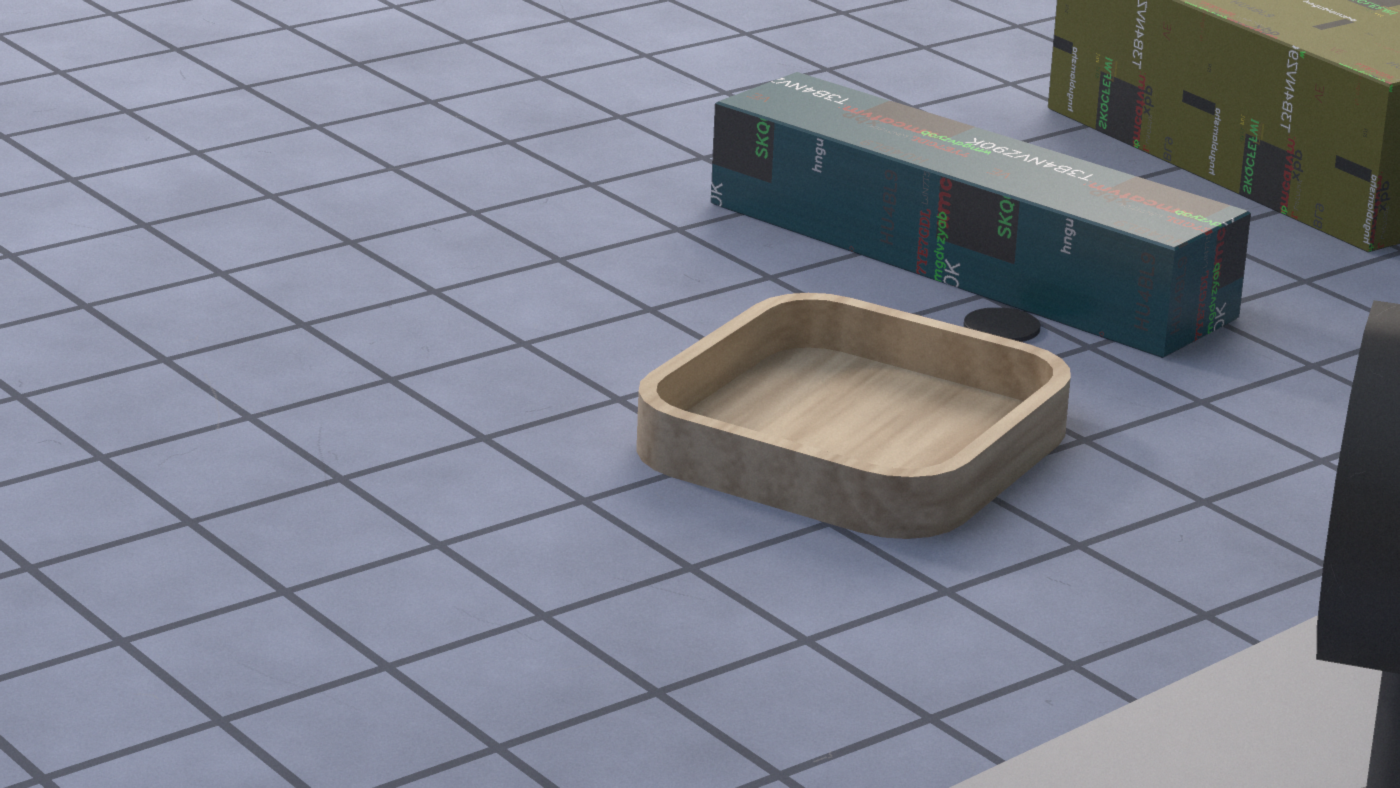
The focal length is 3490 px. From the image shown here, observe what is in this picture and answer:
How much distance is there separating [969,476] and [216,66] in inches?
17.49

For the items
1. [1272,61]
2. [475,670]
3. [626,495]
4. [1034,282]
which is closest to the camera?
[475,670]

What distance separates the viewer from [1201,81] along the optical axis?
123.7cm

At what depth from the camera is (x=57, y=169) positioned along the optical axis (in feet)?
3.977

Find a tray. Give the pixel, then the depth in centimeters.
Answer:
(854, 414), 104.7 centimeters

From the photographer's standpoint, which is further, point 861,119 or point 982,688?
point 861,119

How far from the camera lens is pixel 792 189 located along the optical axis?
1180mm

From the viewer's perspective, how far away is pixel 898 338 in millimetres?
1076

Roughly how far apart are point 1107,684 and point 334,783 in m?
0.205

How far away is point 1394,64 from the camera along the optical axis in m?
1.183

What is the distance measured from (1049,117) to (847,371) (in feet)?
0.850

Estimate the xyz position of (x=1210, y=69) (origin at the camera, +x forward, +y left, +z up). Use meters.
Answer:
(1.232, -0.180, 0.114)

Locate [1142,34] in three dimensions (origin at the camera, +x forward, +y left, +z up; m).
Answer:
(1.257, -0.159, 0.129)

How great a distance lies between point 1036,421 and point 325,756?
0.261 meters

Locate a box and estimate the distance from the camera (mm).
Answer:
[982, 212], 1130 mm

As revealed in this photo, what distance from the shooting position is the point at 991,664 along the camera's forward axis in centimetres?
91.5

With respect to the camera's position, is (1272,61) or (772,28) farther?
(772,28)

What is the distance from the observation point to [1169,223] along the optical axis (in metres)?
1.104

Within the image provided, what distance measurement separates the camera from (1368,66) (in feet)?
3.872
